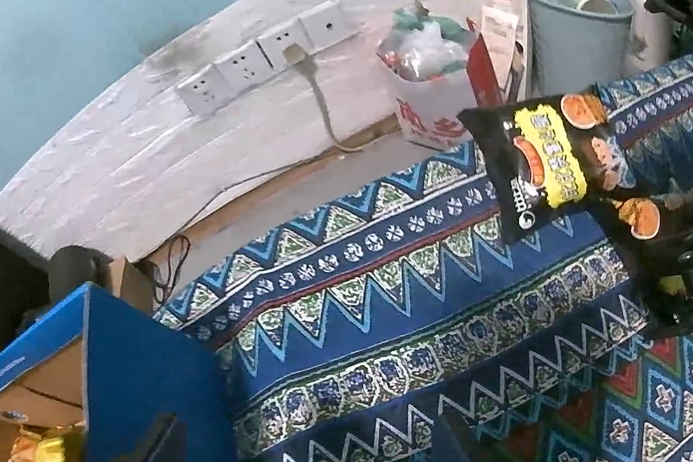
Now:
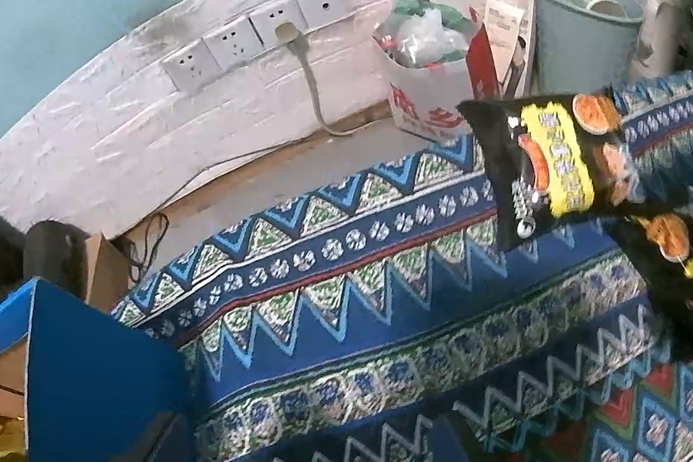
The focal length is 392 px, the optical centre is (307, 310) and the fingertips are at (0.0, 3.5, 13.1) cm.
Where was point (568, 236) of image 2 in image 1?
[567, 225]
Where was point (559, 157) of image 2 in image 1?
[552, 153]
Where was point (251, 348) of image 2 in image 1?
[284, 343]
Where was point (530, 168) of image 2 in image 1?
[526, 166]
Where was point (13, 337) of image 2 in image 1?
[64, 339]
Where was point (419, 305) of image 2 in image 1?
[435, 297]
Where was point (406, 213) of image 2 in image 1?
[418, 215]
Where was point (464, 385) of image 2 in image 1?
[479, 366]
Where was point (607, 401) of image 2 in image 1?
[614, 373]
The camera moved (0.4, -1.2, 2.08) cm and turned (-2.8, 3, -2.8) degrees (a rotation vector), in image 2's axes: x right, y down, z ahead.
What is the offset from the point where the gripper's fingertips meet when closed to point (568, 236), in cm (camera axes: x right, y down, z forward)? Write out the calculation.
Same point in image 1: (567, 225)
Lens distortion: too large to triangulate
Estimated depth ≈ 18.6 cm
Right of the camera ≈ 15.0 cm
Down from the camera ≈ -4.3 cm
Offset = (right, down, depth) - fingertips = (15.0, -4.3, 18.6) - (0.0, 3.5, 13.1) = (15.0, -7.8, 5.5) cm
Between the fingers? no
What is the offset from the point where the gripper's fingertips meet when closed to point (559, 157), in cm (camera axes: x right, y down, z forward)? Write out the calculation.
Same point in image 1: (552, 153)
Lens distortion: too large to triangulate
Estimated depth ≈ 16.5 cm
Right of the camera ≈ 13.4 cm
Down from the camera ≈ -8.1 cm
Offset = (right, down, depth) - fingertips = (13.4, -8.1, 16.5) - (0.0, 3.5, 13.1) = (13.4, -11.6, 3.4) cm
Between the fingers? no
